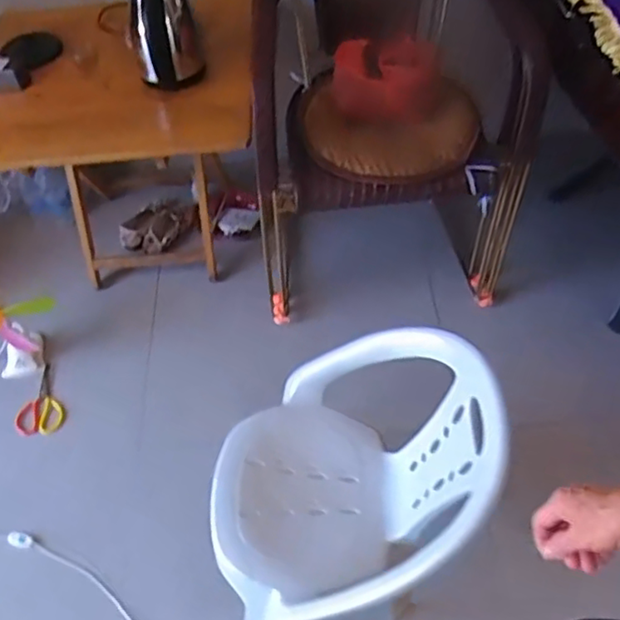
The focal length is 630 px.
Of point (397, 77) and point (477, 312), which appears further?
point (477, 312)

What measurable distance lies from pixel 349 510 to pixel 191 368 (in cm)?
73.0

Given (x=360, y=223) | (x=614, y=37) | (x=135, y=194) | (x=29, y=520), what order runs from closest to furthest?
(x=614, y=37) → (x=29, y=520) → (x=360, y=223) → (x=135, y=194)

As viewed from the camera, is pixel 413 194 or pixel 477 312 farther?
pixel 477 312

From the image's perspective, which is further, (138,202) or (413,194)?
(138,202)

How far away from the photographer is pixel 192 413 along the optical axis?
1.606 metres

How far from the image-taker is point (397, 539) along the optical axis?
1.000 meters

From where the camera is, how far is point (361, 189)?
1.307 m

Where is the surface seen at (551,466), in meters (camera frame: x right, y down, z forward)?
(0.521, 0.341, 1.388)

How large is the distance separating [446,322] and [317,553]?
0.873 m

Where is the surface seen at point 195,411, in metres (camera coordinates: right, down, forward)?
(-0.298, 0.266, 1.607)

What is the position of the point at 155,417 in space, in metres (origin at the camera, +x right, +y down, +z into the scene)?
(-0.395, 0.275, 1.562)

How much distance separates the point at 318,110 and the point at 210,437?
825 mm

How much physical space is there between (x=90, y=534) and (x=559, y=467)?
102.9 centimetres

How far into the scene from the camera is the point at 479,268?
166.2cm

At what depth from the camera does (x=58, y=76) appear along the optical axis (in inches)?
59.54

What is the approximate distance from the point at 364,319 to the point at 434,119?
22.14 inches

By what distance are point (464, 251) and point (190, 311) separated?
744 millimetres

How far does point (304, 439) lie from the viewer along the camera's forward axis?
44.24 inches

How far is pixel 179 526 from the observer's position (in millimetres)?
1400

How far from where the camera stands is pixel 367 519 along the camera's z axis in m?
1.042

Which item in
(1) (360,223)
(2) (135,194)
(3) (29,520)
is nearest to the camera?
(3) (29,520)

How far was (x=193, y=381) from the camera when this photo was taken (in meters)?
1.648
